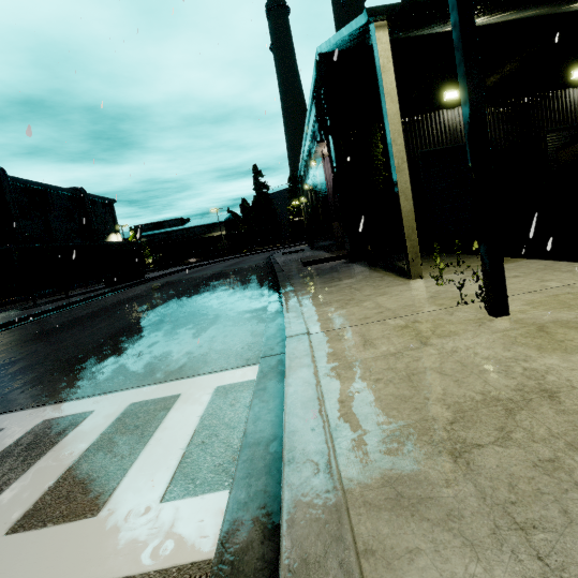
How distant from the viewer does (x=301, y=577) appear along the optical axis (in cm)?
143

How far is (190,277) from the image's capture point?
2726 centimetres

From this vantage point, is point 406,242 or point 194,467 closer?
point 194,467

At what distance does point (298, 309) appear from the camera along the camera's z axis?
6.40m

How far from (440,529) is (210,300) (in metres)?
10.9

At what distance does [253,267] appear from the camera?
979 inches

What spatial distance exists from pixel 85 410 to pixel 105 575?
2.86 meters

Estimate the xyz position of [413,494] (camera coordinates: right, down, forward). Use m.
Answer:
(0.62, 1.02, 1.73)

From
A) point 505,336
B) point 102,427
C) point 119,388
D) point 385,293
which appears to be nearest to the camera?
point 505,336

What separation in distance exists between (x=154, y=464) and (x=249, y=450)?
842mm

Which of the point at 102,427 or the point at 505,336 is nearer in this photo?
the point at 505,336

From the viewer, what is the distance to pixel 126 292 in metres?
23.8

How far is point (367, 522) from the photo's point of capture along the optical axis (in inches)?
64.3

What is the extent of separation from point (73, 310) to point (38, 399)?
47.2ft

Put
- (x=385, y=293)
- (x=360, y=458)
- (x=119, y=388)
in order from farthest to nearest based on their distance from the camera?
(x=385, y=293), (x=119, y=388), (x=360, y=458)

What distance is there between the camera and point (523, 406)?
2210 millimetres

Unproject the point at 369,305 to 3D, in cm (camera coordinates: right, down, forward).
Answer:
(138, 26, 576)

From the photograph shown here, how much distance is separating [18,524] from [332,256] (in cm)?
1332

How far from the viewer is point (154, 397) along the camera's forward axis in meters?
4.40

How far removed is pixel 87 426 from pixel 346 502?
335 centimetres

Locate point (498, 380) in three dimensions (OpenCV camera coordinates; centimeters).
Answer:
(162, 70, 260)

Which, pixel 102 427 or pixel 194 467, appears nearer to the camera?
pixel 194 467

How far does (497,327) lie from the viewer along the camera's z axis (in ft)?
12.0
